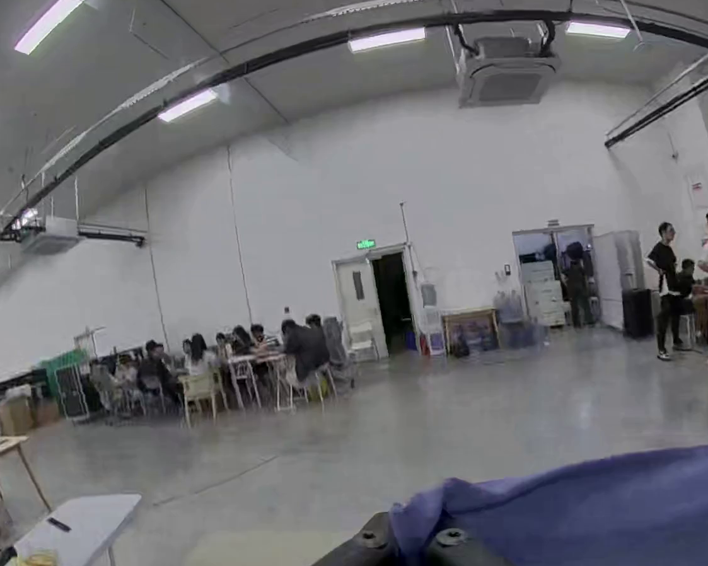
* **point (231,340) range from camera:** 6.29 m
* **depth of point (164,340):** 7.82 m
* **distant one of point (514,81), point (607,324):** point (607,324)
